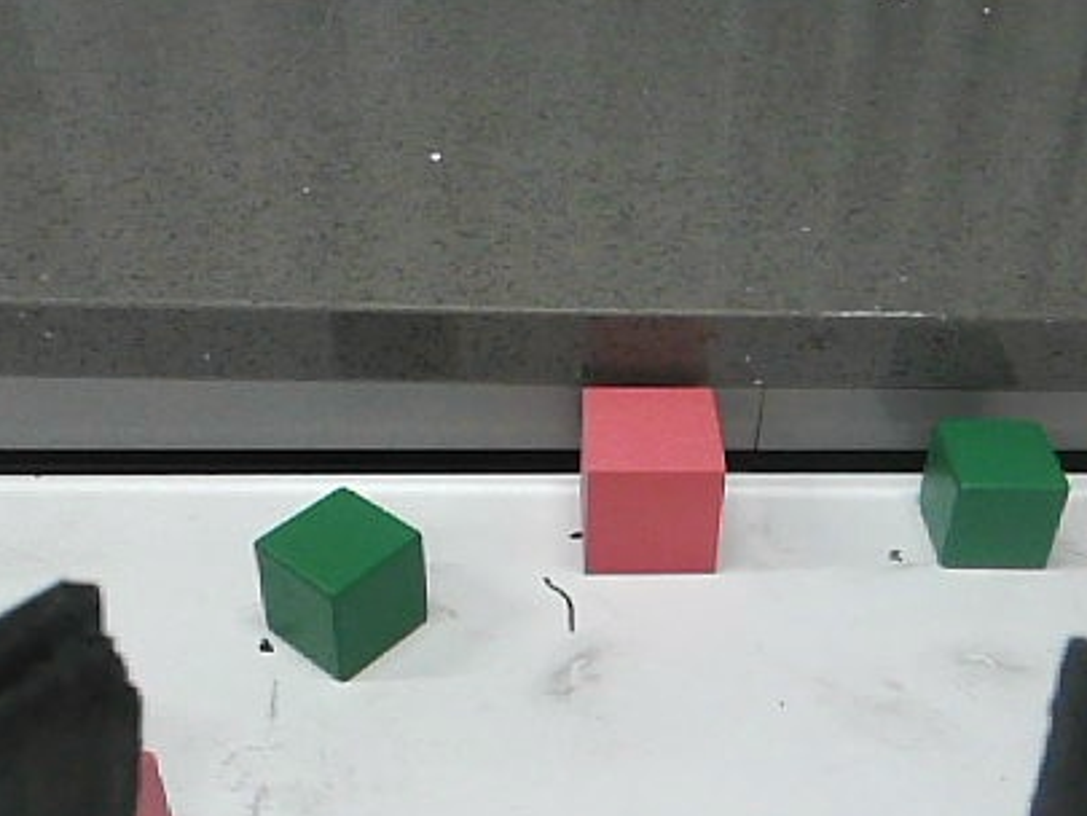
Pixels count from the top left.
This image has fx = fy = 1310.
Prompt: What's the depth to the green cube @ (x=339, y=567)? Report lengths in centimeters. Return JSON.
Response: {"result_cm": 51.0}

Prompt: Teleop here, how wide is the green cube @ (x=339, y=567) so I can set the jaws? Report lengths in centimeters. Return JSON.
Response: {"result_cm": 7.2}

